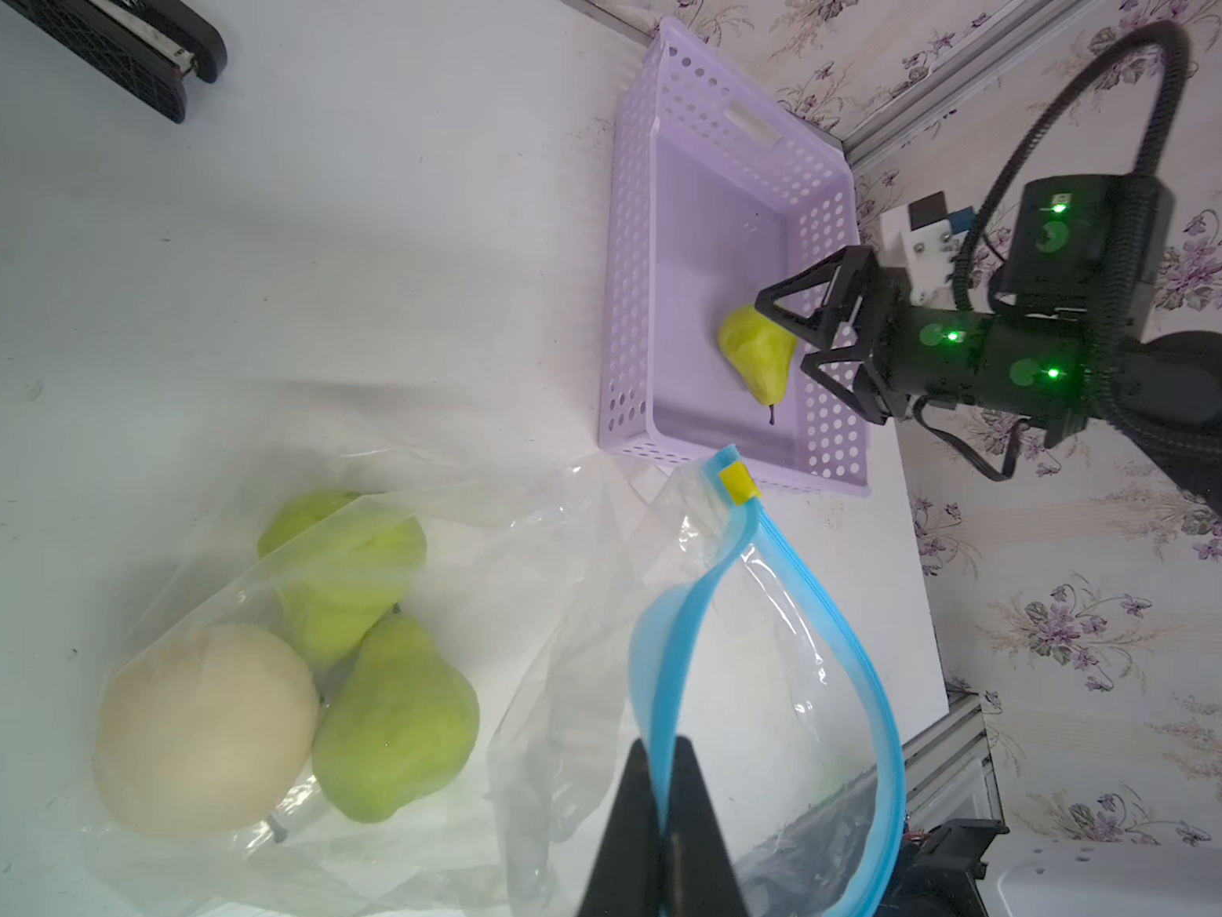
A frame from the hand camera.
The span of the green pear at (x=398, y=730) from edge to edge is 3 inches.
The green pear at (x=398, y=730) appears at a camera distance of 10 inches.
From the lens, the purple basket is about 22 inches away.
